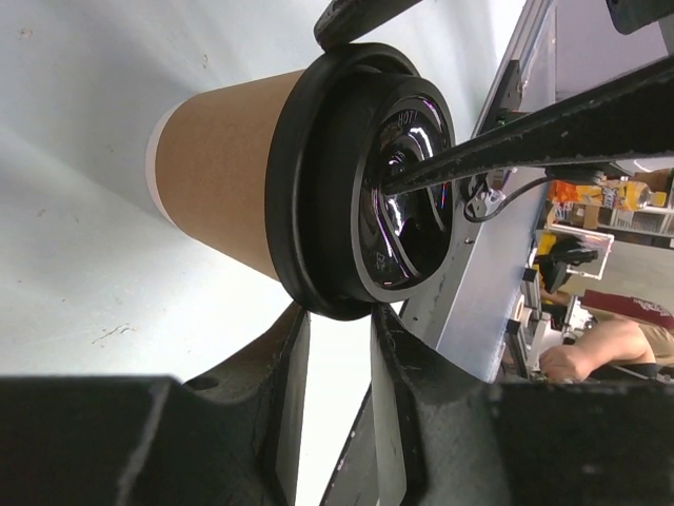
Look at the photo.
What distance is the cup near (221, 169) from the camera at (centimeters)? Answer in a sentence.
It's roughly 12.7 centimetres from the lens.
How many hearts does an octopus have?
Three
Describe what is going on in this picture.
Black gripper fingers are around a brown paper cup with a black lid, above a white surface. Past the edge of the surface, on the right, is a cluttered room seen sideways, with shelves and a cable. Part of a person with a bare arm and a dark red top is also visible there.
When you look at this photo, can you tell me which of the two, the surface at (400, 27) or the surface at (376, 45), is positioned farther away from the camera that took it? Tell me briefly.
The surface at (400, 27).
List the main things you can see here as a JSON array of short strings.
["brown paper cup", "black lid", "black gripper fingers", "white surface", "black cable", "person's arm", "shelves with items"]
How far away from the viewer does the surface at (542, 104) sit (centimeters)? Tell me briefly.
Around 70.2 centimetres.
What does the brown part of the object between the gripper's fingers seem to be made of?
Paper or cardboard
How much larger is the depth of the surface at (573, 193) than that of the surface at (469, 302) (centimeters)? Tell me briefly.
36.4 centimetres more distance.
